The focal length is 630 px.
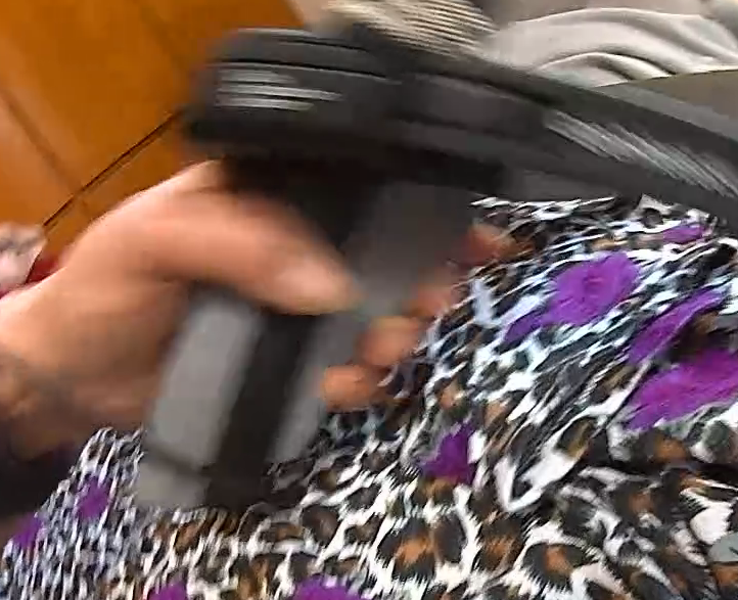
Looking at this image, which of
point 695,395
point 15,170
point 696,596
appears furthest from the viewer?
point 15,170

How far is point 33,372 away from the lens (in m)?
0.187

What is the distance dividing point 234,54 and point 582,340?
11.4 cm

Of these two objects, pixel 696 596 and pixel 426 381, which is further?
pixel 426 381

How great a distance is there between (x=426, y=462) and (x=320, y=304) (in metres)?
0.054

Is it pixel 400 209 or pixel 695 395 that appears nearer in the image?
pixel 695 395

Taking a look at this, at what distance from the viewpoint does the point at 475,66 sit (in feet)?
0.426

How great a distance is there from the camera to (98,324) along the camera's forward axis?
180 millimetres

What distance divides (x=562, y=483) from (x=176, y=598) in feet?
0.453

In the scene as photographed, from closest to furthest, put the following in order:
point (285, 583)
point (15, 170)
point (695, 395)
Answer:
point (695, 395) → point (285, 583) → point (15, 170)

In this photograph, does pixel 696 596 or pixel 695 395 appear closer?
pixel 696 596

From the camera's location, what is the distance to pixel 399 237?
6.65 inches

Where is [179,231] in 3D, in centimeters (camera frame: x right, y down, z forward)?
(-5.1, -2.0, 16.4)

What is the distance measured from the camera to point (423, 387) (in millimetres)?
195

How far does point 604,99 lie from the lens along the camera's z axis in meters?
0.128

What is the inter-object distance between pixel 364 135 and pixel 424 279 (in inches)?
2.03

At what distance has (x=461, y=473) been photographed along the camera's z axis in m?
0.158

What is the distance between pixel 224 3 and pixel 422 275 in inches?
56.94

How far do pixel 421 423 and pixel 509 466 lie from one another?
0.137ft

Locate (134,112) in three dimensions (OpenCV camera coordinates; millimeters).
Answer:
(-504, -427, 1260)

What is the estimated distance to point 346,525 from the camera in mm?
169

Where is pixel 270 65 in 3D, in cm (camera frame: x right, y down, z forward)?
(-2.3, -5.4, 13.5)

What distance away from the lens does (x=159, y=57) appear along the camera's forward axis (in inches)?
50.56
